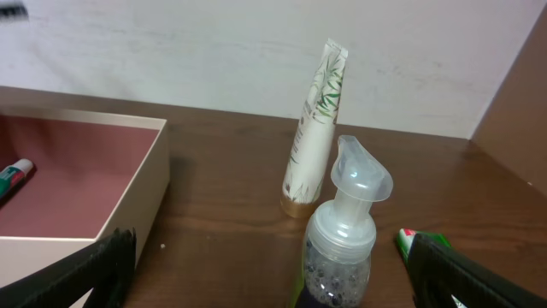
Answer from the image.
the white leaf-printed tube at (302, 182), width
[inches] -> about 1.5in
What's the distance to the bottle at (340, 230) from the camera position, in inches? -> about 6.5in
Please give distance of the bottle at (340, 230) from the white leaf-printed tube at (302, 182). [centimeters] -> about 16.1cm
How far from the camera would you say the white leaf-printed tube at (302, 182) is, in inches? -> about 12.9in
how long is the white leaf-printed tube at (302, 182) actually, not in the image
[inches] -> about 8.2in
